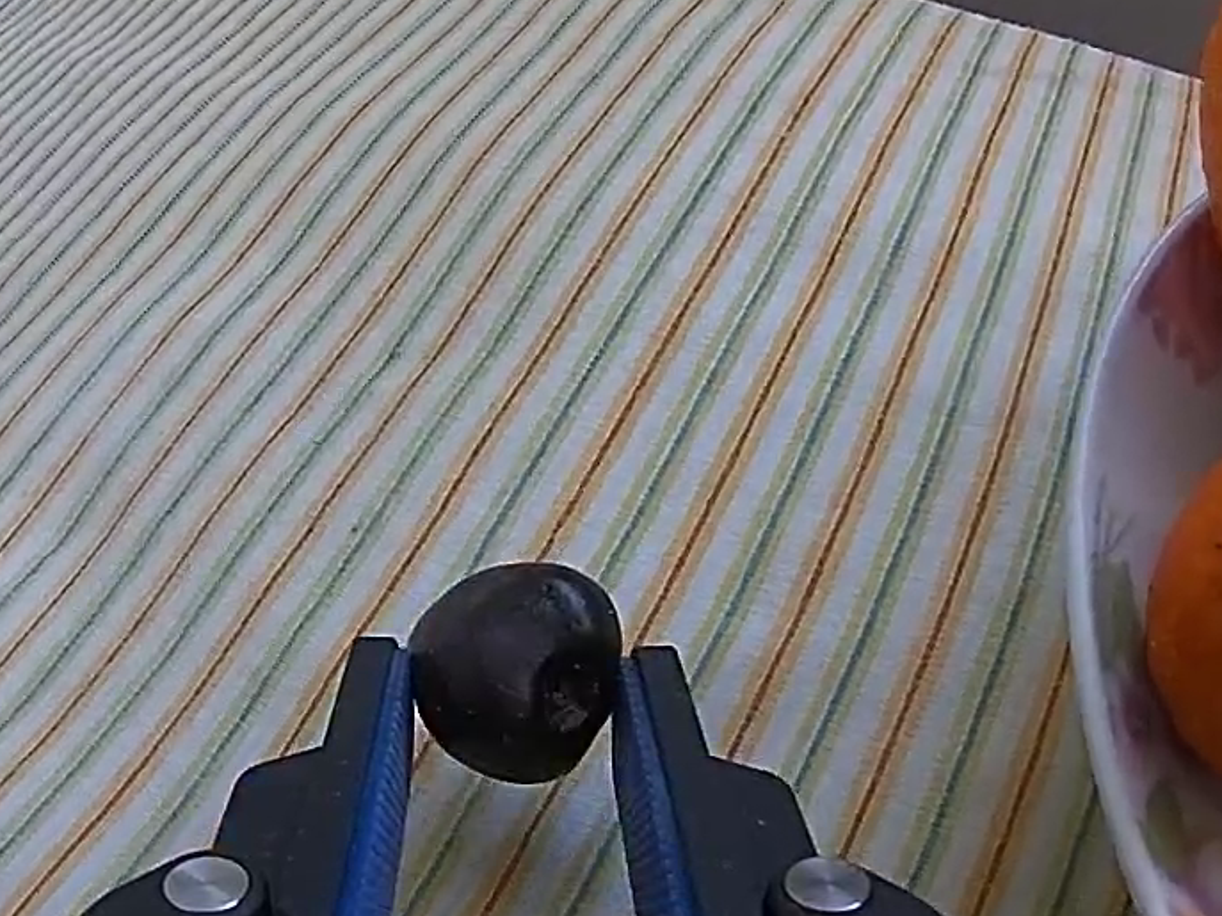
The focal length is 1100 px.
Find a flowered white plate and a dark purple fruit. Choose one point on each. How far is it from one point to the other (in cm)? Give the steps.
Flowered white plate: pixel (1189, 388), depth ≈ 12.1 cm
Dark purple fruit: pixel (516, 653), depth ≈ 11.2 cm
Offset in the image plane ≈ 9.2 cm
Depth offset = 12.1 - 11.2 = 0.9 cm
Distance = √(offset in the image plane² + depth offset²) = √(9.2² + 0.9²) = 9.2 cm
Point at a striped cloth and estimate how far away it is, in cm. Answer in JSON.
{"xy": [290, 267], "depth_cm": 21.1}
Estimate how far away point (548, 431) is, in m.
0.169
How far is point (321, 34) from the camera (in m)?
0.263
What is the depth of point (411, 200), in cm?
21.4
